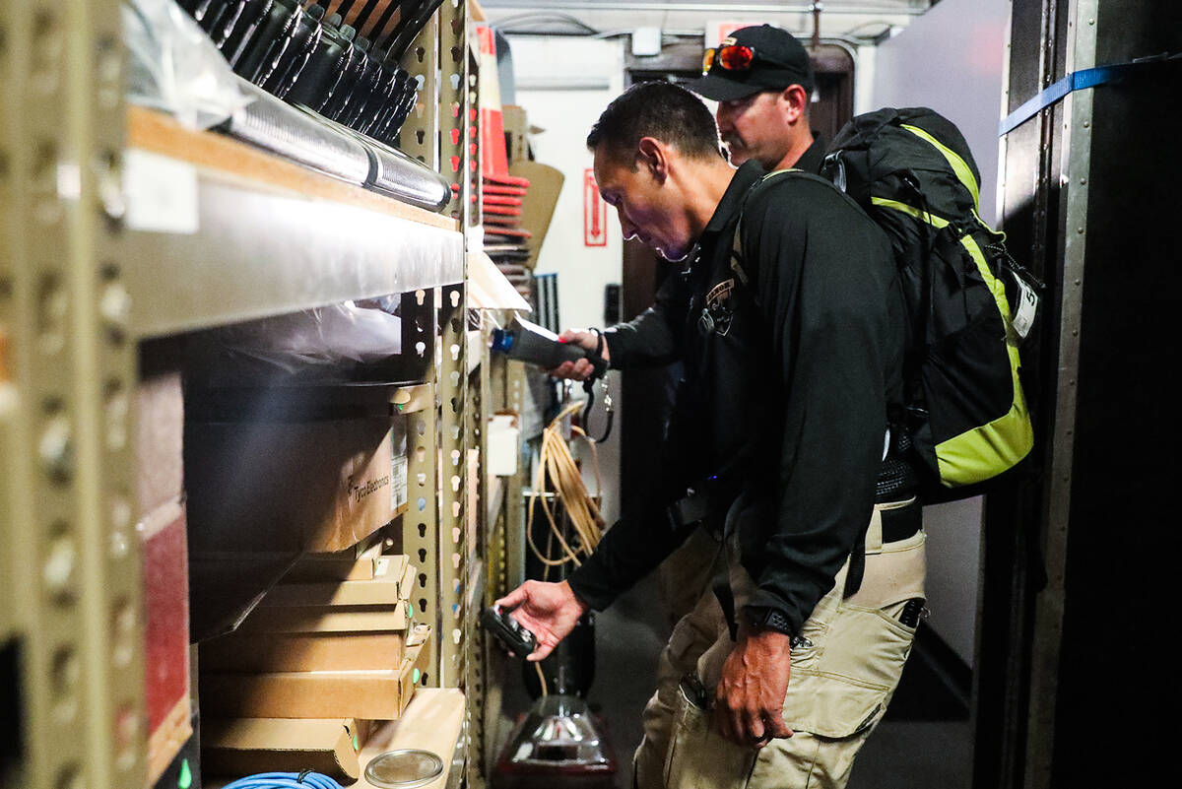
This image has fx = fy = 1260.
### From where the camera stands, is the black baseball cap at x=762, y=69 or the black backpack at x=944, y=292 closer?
black backpack

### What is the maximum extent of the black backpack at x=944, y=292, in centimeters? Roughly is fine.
60

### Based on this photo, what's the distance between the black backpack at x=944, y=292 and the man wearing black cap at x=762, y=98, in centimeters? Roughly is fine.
90

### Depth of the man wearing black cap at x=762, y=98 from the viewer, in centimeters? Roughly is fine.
270

